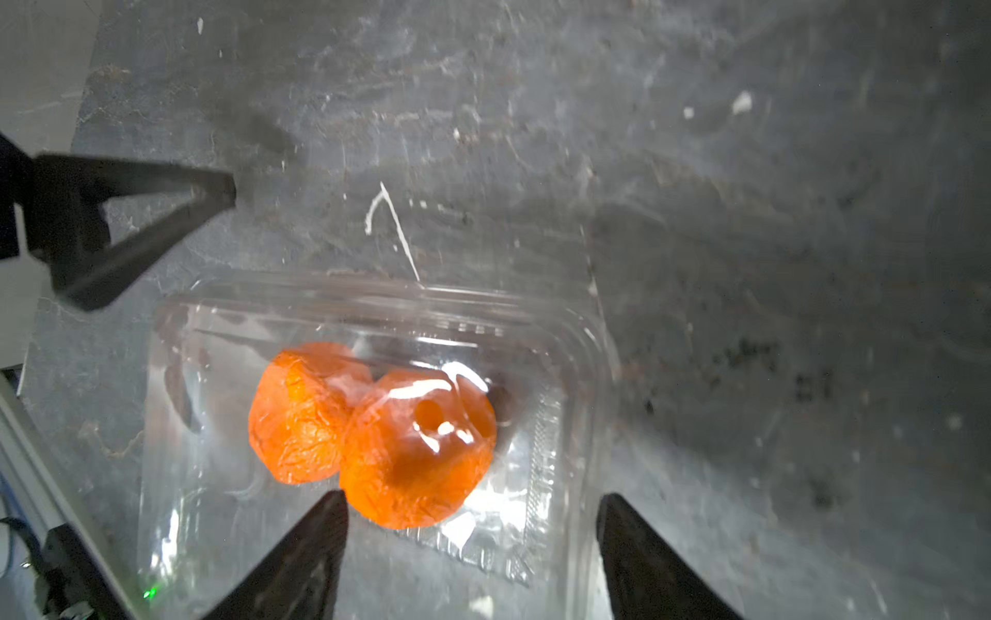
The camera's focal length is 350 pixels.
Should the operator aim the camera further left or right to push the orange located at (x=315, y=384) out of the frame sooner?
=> right
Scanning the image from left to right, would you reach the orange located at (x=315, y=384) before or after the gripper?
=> before
